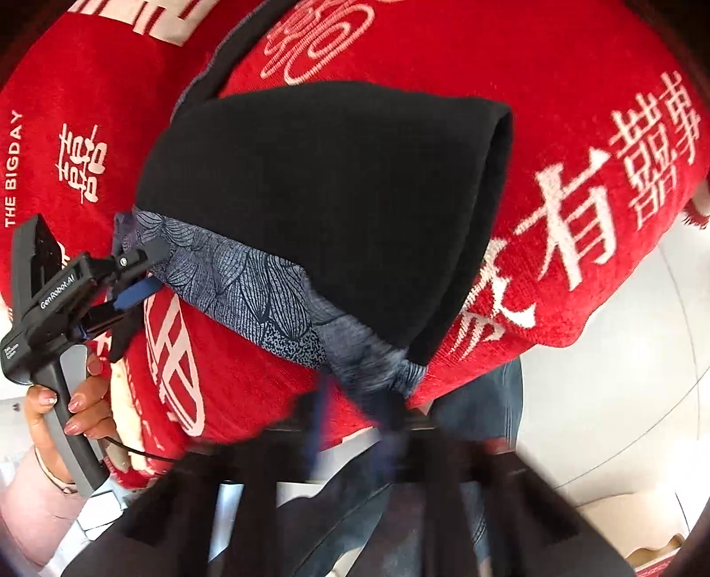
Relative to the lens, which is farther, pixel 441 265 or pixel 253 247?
pixel 253 247

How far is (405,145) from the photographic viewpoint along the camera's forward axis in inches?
3.57

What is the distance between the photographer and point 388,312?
0.366 feet

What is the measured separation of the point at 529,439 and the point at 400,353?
0.690 metres

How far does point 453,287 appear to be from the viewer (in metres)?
0.105

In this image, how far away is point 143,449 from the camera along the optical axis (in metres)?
0.423

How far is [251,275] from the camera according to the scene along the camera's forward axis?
0.147 metres

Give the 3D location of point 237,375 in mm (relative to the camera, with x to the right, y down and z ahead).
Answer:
(-93, 60, 208)

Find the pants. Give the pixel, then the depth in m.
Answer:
(333, 187), 0.110 m

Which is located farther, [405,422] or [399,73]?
[399,73]

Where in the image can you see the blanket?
(577, 89)

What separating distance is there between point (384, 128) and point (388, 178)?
0.070ft

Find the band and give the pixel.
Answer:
[249, 284]

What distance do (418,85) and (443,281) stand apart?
112 millimetres

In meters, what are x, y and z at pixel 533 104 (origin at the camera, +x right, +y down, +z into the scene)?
(0.093, -0.101, 0.087)

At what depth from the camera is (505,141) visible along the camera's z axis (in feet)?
0.264

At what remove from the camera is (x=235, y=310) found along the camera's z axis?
160 mm

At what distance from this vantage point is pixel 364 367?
0.120 meters

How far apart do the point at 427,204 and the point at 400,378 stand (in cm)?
7.4
